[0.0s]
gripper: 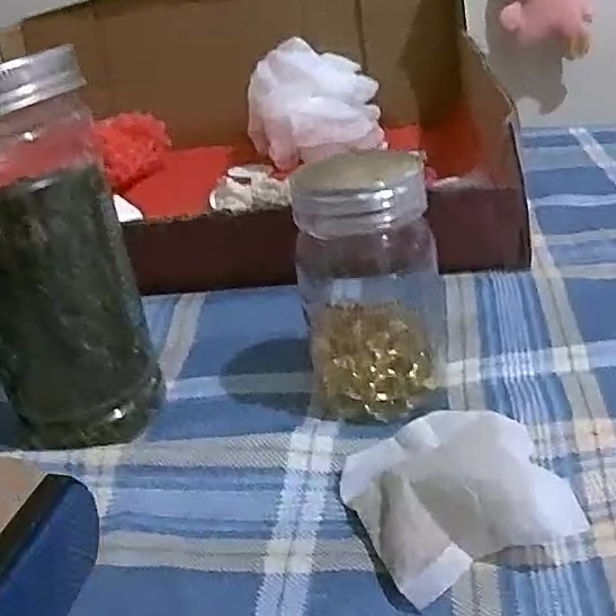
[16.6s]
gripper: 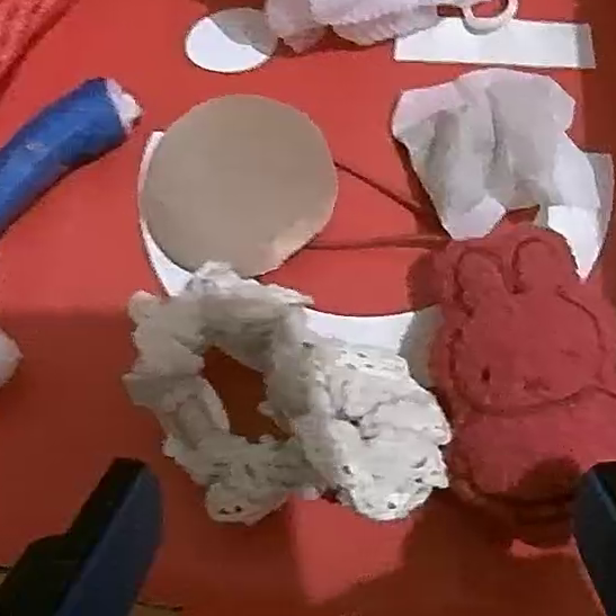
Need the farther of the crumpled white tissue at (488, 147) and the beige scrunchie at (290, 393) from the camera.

crumpled white tissue

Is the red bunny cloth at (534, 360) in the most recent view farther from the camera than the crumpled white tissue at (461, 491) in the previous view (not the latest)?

no

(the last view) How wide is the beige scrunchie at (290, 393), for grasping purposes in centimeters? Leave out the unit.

4.8

